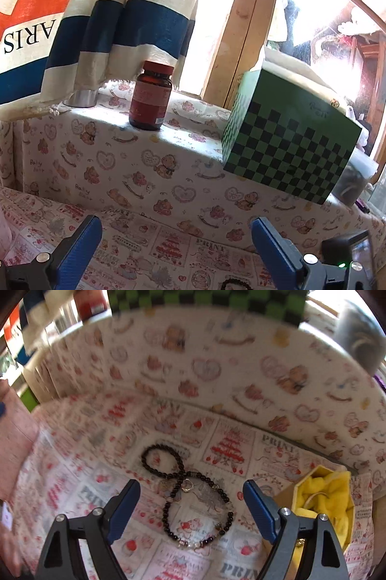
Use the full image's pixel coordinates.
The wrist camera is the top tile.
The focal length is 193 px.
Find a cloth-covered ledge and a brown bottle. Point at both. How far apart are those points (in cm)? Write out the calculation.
Cloth-covered ledge: pixel (120, 141), depth ≈ 27.0 cm
Brown bottle: pixel (152, 98), depth ≈ 26.2 cm
Gap across the image ≈ 7.6 cm
Depth gap = 27.0 − 26.2 = 0.8 cm
Distance = √(gap across the image² + depth gap²) = √(7.6² + 0.8²) = 7.6 cm
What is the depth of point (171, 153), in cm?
26.4
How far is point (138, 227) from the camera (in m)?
0.29
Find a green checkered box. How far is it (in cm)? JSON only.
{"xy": [289, 145], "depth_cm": 20.1}
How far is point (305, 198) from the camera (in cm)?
22.4
